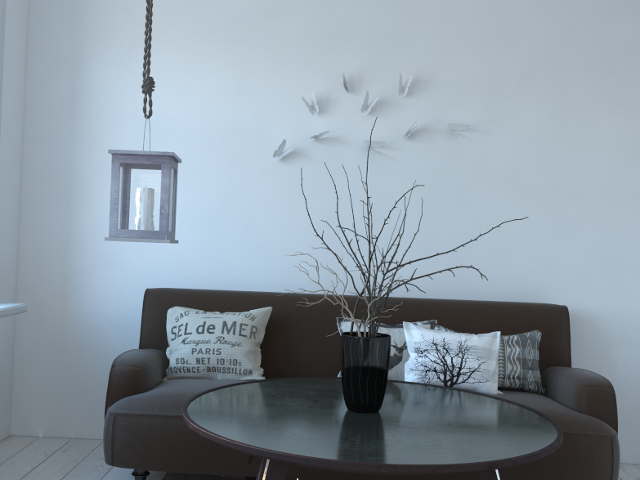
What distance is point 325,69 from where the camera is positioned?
3887 millimetres

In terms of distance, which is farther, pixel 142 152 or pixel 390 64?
pixel 390 64

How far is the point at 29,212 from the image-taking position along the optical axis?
12.7 feet

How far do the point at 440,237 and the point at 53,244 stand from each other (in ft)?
6.82

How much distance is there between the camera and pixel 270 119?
12.7 ft

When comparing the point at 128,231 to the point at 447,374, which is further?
the point at 447,374

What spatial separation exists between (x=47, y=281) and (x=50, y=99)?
38.8 inches

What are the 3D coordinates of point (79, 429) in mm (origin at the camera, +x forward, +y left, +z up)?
(3851, 1291, -1019)

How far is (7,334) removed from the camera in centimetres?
377

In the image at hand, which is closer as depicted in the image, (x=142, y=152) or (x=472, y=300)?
(x=142, y=152)

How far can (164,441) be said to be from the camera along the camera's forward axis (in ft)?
9.44

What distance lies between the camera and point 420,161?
389 centimetres

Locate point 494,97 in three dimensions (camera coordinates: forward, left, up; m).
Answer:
(3.89, -0.93, 0.76)

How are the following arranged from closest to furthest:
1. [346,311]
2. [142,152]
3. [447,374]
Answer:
[142,152] → [447,374] → [346,311]

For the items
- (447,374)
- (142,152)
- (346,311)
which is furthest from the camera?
(346,311)

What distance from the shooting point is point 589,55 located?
3905mm

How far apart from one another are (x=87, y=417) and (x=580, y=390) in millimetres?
2489

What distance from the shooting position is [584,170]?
3.90m

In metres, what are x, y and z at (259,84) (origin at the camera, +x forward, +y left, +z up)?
(3.88, 0.33, 0.83)

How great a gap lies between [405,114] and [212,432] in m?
2.25

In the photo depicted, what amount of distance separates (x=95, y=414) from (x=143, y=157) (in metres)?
1.91

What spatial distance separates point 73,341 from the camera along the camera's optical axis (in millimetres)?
3856

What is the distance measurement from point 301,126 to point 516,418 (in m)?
1.96
